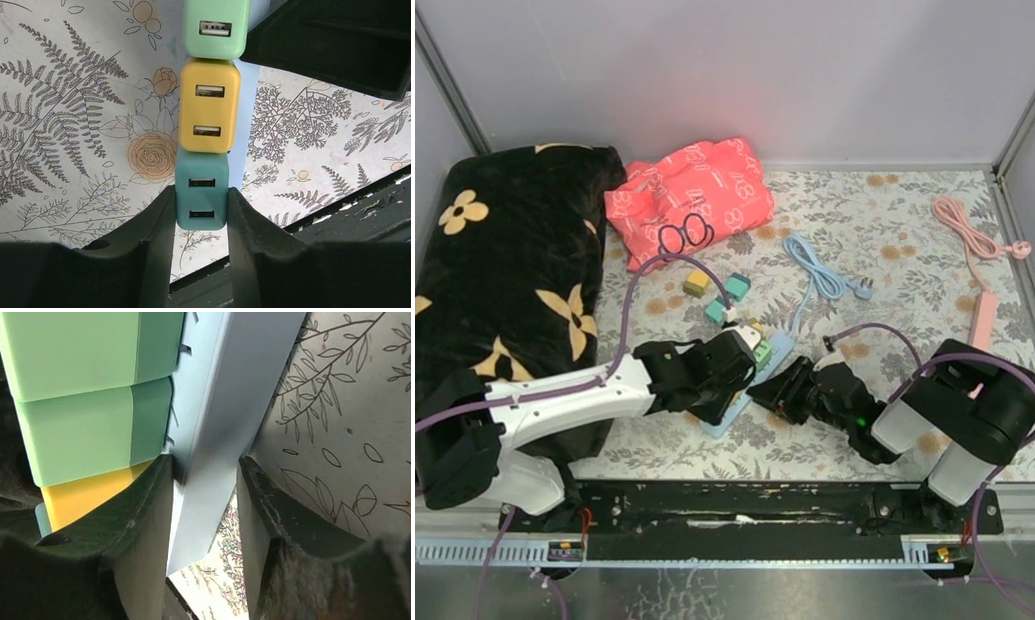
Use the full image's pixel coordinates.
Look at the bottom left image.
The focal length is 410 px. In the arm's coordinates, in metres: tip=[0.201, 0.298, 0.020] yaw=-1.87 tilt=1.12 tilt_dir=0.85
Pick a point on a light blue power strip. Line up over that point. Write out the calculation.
Light blue power strip: pixel (248, 355)
Spot straight below the gripper: (206, 466)
Offset right in the picture ≈ 0.026 m
Offset up in the picture ≈ 0.051 m
Picture right, in the arm's axes = (cos(yaw), sin(yaw)) = (cos(-1.87), sin(-1.87)) = (-0.295, -0.956)
Picture up, in the arm's axes = (-sin(yaw), cos(yaw)) = (0.956, -0.295)
Move = offset right * picture right + offset up * picture up = 0.026 * (-0.295, -0.956) + 0.051 * (0.956, -0.295) = (0.041, -0.040) m
Goal = tip + move = (0.201, 0.298) + (0.041, -0.040) = (0.242, 0.258) m
Length of the move = sqrt(0.041^2 + (-0.040)^2) = 0.057 m
Lined up before moving (within 0.02 m)? 0.057 >= 0.02, so no
